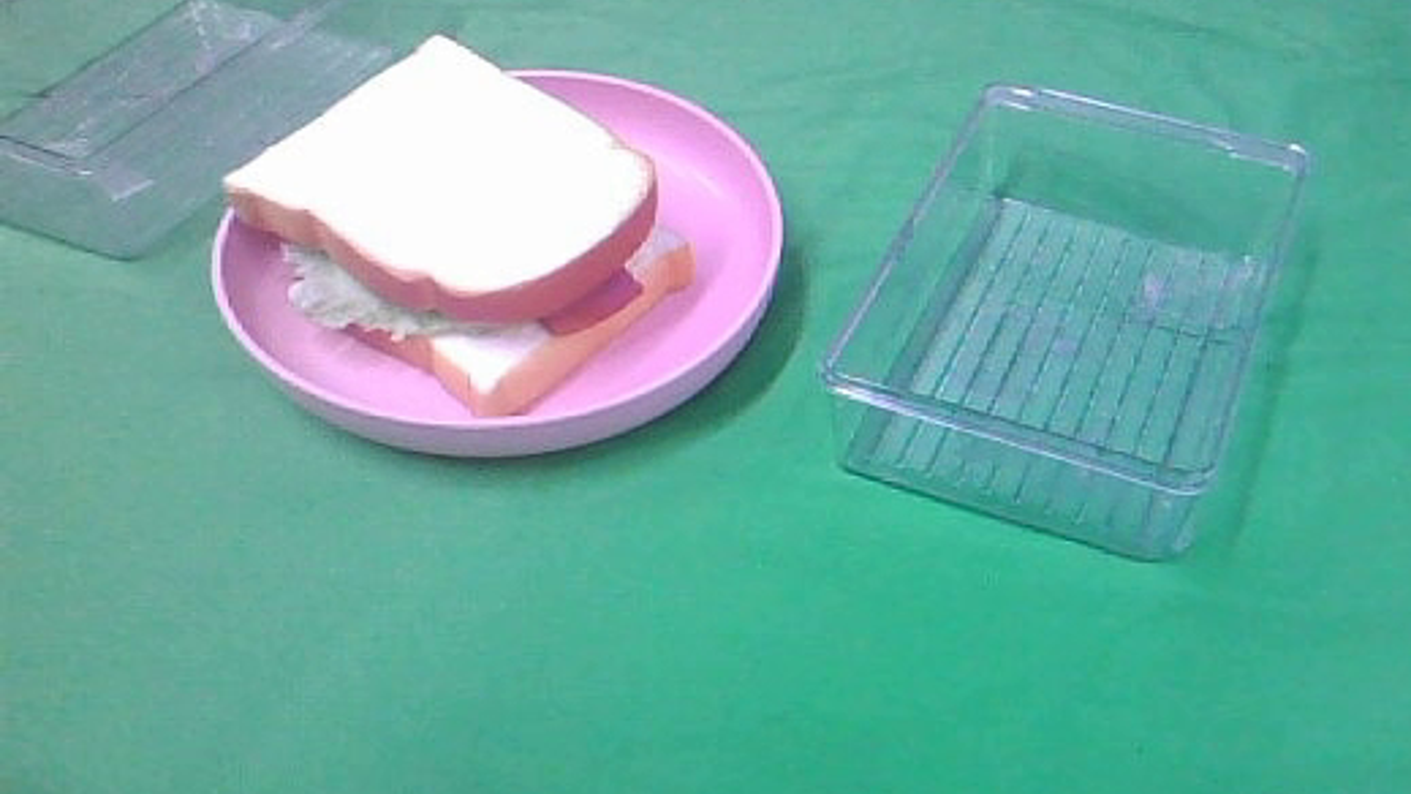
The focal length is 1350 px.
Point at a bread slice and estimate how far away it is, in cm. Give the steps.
Pixel: (455, 188)
Opposite edges: (320, 115), (608, 275)
Span in the image = √((608 − 320)² + (275 − 115)²) = 329 px
Actual span ≈ 12.5 cm
Distance = focal length × actual span ÷ span in the image = 1350 × 12.5 ÷ 329 = 51.3 cm
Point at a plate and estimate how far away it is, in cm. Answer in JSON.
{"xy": [716, 188], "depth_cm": 54.8}
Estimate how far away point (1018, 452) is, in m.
0.43
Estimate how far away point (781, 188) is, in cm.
57.1
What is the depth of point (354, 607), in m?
0.43
